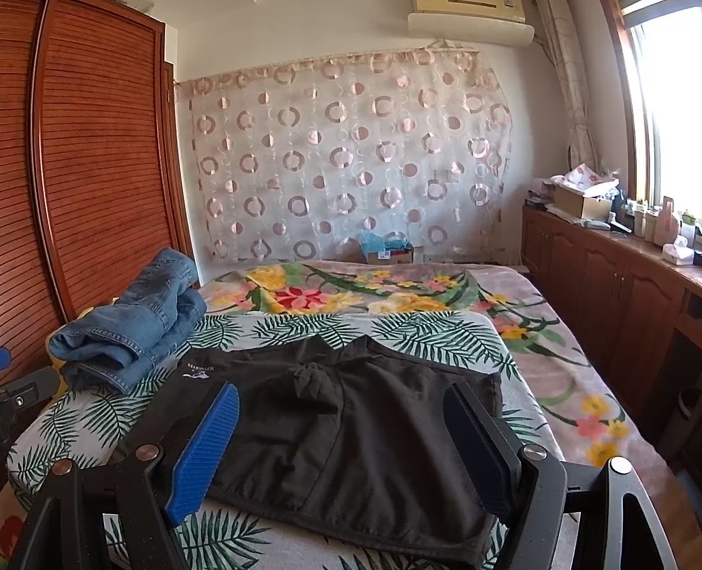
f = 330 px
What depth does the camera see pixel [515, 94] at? Around 1.81 metres.
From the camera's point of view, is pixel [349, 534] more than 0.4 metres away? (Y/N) N.
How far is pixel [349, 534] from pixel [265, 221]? Around 2.25 metres.
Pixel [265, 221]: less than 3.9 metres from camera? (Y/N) Y.
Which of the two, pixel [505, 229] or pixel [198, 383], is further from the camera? Pixel [505, 229].
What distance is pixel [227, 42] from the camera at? Around 1.81 metres.
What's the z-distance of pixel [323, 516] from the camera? Around 0.21 metres.
